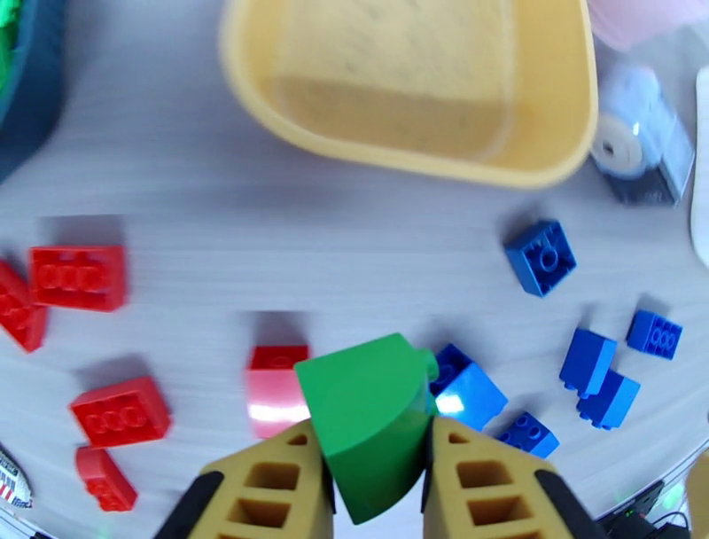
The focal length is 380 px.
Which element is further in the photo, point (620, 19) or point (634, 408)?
point (634, 408)

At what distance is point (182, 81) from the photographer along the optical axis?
0.161m

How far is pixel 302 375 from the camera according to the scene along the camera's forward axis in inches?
3.18

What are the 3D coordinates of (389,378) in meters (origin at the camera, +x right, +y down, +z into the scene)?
(0.005, 0.026, 0.080)

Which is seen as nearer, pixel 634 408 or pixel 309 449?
pixel 309 449

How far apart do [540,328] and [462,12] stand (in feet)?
0.671

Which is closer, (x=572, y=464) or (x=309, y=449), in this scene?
(x=309, y=449)

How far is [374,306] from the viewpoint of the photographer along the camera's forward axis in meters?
0.195

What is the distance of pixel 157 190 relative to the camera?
16.5 centimetres

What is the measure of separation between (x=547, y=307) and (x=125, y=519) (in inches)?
13.59

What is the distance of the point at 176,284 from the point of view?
0.566 ft

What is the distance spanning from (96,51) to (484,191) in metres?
0.250

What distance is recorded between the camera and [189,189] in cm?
16.9

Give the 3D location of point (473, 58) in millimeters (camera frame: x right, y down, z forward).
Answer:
(63, -119, 186)

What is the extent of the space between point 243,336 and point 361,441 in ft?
0.432

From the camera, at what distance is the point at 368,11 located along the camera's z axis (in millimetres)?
172

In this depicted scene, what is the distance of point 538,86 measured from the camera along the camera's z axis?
0.171 m

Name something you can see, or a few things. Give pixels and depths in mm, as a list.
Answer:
- green lego brick [368, 417]: 72 mm
